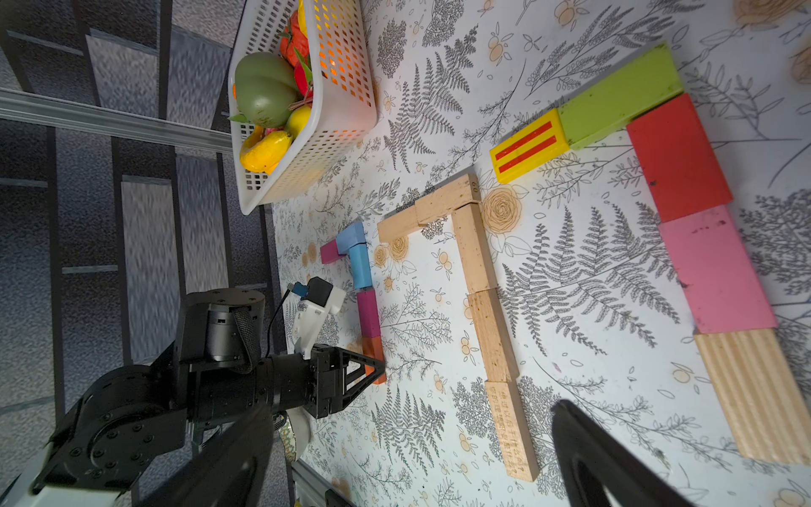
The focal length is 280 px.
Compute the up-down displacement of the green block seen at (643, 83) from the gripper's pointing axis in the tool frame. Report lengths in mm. Around 98 mm up, I think.
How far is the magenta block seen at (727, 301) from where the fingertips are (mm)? That's about 180 mm.
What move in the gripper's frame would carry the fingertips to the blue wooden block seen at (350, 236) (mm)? The gripper should go 91 mm left, 78 mm down and 328 mm forward.
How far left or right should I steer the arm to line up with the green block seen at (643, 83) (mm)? I'd say 139 mm right.
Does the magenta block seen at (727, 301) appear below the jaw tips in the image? No.
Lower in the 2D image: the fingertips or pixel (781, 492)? Pixel (781, 492) is lower in the 2D image.
